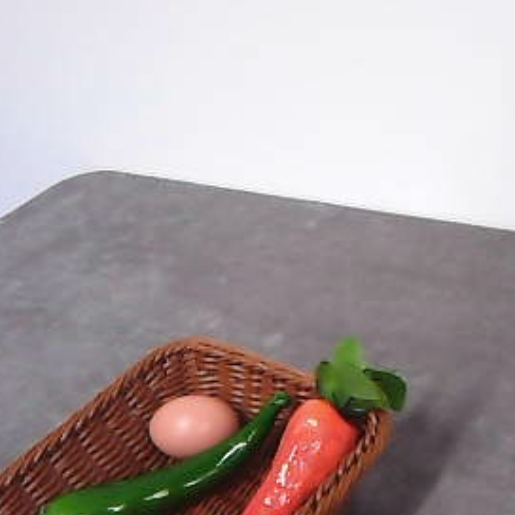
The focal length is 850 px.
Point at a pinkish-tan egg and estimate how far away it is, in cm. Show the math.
Pixel: (188, 426)
Opposite edges: (153, 442), (227, 404)
Size in pixels = sqrt((227 - 153)^2 + (442 - 404)^2) = 83 px
Actual size: about 5.2 cm
Distance from the camera = focal length * actual size / size in pixels = 850 * 5.2 / 83 = 53.3 cm
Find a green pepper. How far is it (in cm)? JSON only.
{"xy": [88, 514], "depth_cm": 49.4}
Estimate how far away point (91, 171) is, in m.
1.012
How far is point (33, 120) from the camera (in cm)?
100.1
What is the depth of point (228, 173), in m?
0.899
